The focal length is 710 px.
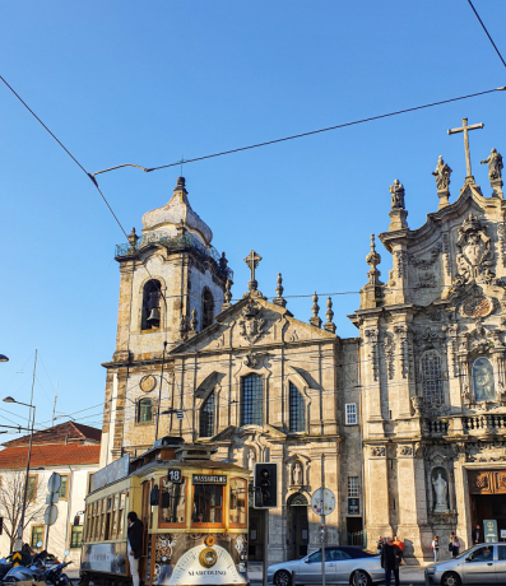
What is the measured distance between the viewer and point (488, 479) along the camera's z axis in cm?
3073

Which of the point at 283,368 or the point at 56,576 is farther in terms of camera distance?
the point at 283,368

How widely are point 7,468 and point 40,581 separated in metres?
37.7

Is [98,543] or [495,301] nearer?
[98,543]

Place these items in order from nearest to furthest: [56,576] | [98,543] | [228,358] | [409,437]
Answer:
[56,576] → [98,543] → [409,437] → [228,358]

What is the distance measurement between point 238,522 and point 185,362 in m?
23.5

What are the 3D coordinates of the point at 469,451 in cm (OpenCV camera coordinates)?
(958, 702, 3110)

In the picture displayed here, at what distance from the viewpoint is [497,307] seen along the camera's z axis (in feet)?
108

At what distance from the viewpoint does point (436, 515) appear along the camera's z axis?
30.9m

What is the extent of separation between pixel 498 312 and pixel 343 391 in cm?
834

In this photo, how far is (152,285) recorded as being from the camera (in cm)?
4274

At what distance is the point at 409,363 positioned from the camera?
33.4 metres

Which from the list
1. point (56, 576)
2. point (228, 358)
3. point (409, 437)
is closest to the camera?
point (56, 576)

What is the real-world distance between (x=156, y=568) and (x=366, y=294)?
2293 centimetres

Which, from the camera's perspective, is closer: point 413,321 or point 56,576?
point 56,576

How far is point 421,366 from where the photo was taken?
3369cm

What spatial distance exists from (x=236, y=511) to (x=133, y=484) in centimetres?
247

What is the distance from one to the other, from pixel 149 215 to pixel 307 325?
47.3ft

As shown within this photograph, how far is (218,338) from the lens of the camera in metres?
38.5

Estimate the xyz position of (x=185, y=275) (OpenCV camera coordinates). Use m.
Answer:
(-3.89, -0.99, 41.54)

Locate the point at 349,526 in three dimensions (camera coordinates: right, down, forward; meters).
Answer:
(4.53, 10.95, 33.10)

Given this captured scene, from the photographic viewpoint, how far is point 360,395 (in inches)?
1357

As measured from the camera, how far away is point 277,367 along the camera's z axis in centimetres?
3660
